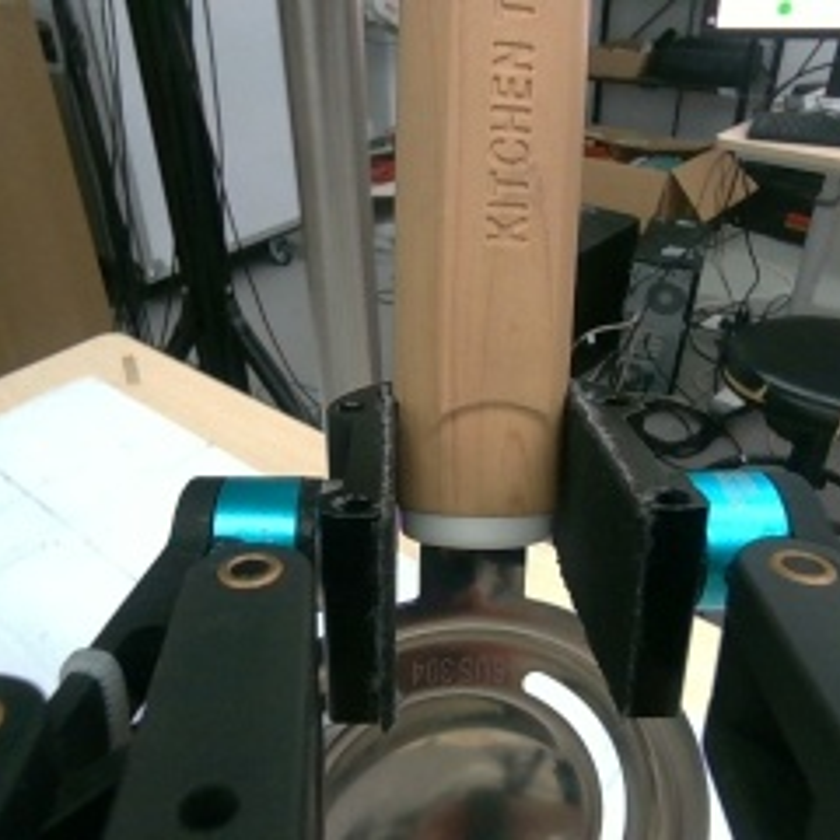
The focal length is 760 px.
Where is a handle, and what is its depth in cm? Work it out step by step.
Position in the image: (488, 50)
Edge pixels: (396, 271), (571, 276)
Size in the image = √((571 - 396)² + (276 - 271)²) = 175 px
True size ≈ 2.2 cm
Distance from the camera = focal length × true size / size in the image = 760 × 2.2 / 175 = 9.6 cm
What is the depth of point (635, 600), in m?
0.08
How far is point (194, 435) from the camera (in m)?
0.65
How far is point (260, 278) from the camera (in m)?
2.61
